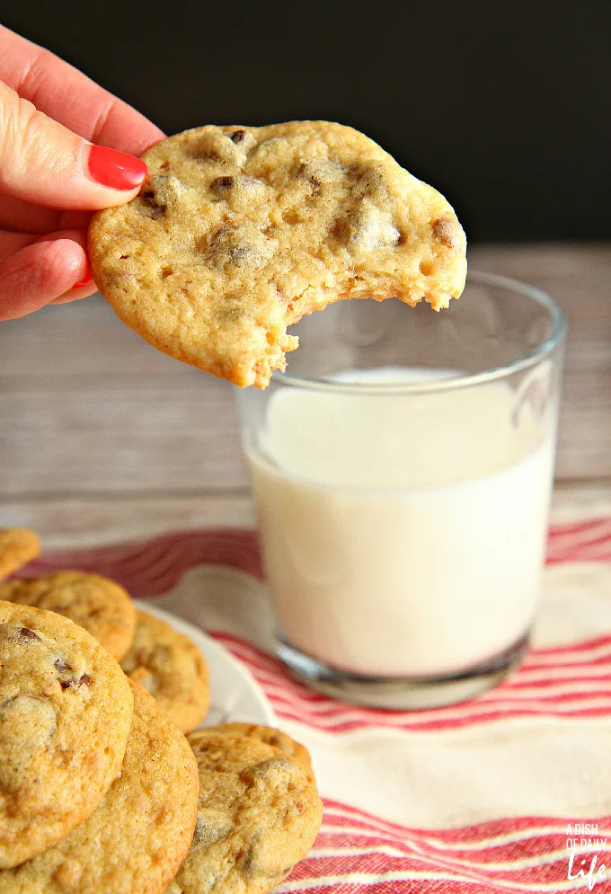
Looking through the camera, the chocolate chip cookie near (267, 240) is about 338 mm away.
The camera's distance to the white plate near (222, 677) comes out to 397 mm.
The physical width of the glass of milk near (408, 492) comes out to 77 mm.
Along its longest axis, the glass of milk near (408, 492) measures 114 mm.
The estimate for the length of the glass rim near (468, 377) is 72 mm.
